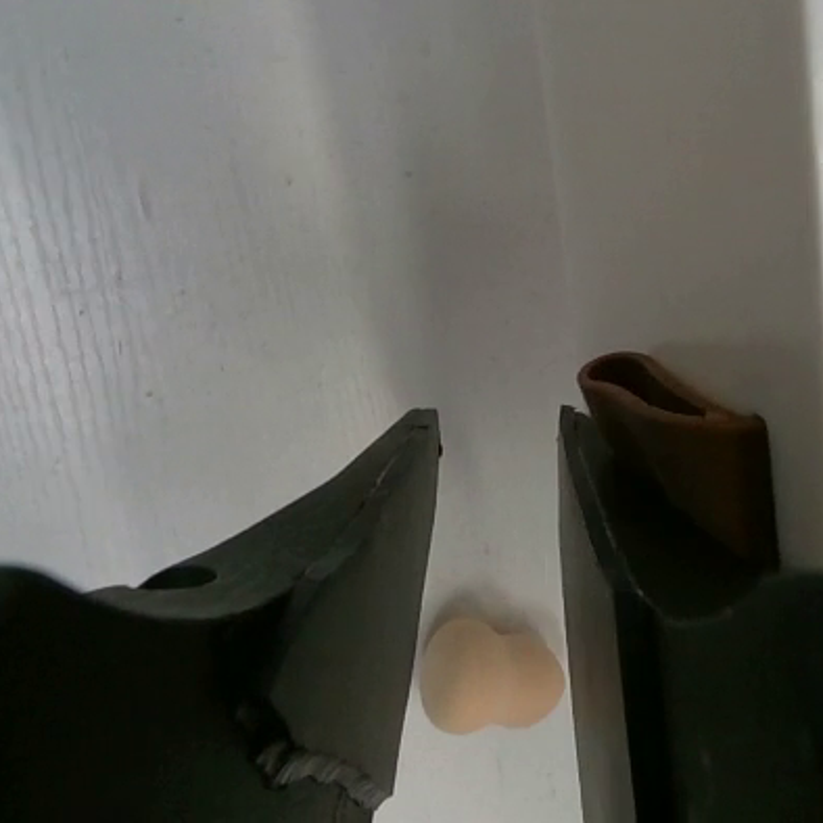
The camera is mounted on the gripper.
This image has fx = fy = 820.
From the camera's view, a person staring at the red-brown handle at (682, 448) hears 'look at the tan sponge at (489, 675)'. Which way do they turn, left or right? left
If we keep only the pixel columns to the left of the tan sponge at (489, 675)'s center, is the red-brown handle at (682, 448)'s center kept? no
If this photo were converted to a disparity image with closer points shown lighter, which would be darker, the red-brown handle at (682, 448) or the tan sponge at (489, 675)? the tan sponge
